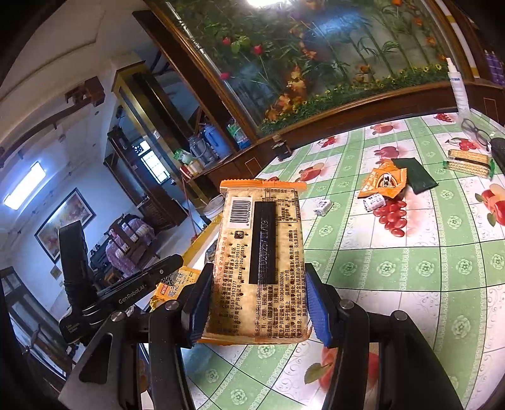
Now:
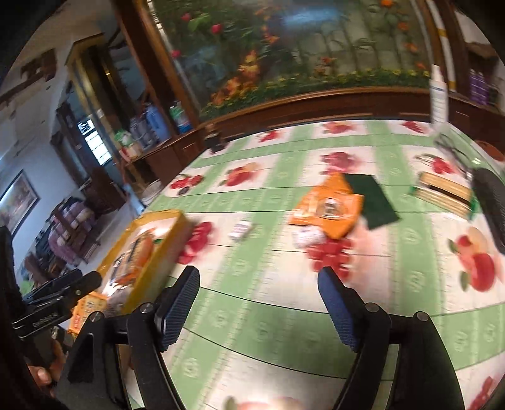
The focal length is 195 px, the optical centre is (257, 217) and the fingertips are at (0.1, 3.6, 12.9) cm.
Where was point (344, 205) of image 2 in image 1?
[397, 177]
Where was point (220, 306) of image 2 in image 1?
[313, 258]
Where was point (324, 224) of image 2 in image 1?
[384, 191]
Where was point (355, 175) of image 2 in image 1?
[401, 159]
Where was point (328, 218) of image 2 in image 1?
[386, 187]
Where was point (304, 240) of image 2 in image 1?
[371, 205]
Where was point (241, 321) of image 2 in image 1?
[331, 264]
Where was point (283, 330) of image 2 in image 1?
[365, 264]
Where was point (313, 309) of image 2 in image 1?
[385, 246]
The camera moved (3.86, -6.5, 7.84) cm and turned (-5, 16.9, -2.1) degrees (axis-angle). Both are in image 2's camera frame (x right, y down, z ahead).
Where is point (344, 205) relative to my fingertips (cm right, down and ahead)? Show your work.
Match in image 1: (397, 177)
Lens distortion: too large to triangulate
Depth by eye ≈ 20.7 cm
Right of the camera ≈ 9.9 cm
Down from the camera ≈ -1.3 cm
From the fingertips = (right, down, depth) - fingertips = (9.9, -1.3, 20.7) - (0.1, 3.6, 12.9) = (9.8, -4.9, 7.8) cm
If I closed now, would that point be between the fingertips? no
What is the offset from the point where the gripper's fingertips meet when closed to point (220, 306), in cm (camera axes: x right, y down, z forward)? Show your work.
Match in image 1: (313, 258)
Lens distortion: too large to triangulate
Depth by eye ≈ 20.1 cm
Right of the camera ≈ -4.3 cm
Down from the camera ≈ 10.1 cm
From the fingertips = (right, down, depth) - fingertips = (-4.3, 10.1, 20.1) - (0.1, 3.6, 12.9) = (-4.4, 6.5, 7.2) cm
If I closed now, would that point be between the fingertips? no
